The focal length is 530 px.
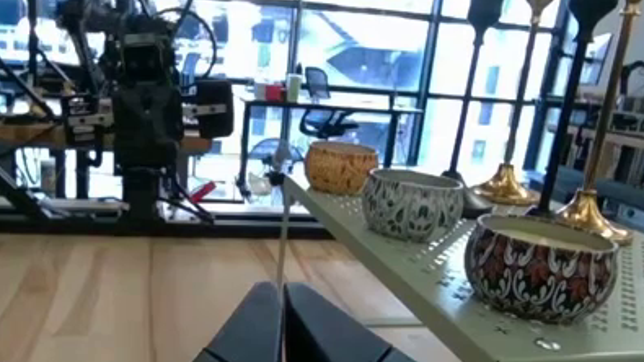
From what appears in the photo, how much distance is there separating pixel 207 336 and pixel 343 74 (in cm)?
378.8

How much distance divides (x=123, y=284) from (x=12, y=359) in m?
0.175

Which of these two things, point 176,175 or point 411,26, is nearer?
point 176,175

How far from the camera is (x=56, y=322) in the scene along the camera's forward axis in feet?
1.513

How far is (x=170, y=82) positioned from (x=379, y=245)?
35.0cm

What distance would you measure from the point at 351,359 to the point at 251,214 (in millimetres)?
780

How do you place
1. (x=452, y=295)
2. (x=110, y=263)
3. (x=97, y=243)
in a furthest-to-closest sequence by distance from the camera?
(x=97, y=243) > (x=110, y=263) > (x=452, y=295)

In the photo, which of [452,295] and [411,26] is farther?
[411,26]

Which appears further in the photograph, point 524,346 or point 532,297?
point 532,297

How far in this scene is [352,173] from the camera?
43.9 cm

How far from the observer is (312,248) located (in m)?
0.769

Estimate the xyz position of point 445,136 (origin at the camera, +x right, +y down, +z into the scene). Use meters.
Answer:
(0.947, -0.343, 4.385)

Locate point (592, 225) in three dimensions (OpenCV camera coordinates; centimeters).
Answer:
(18.4, 3.2, 39.4)

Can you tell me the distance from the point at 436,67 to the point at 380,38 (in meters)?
0.486

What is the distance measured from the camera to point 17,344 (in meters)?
0.415

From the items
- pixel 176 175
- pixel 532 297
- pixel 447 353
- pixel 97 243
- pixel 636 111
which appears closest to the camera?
pixel 532 297

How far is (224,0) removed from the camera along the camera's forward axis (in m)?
3.835

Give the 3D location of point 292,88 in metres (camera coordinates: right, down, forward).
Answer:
(-0.232, -0.680, 4.020)

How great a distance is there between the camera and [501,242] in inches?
9.62

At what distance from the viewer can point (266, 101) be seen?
156.82 inches

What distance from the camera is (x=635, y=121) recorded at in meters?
3.685

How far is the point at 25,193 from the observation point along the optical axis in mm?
666

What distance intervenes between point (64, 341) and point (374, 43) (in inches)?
155.53
